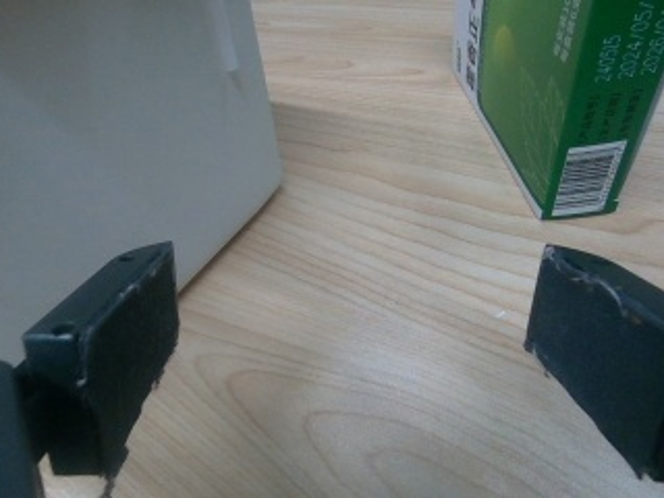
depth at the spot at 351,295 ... 0.17 m
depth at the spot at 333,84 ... 0.29 m
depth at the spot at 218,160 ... 0.17 m
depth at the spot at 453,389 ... 0.14 m
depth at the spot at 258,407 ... 0.14 m
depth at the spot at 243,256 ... 0.19 m
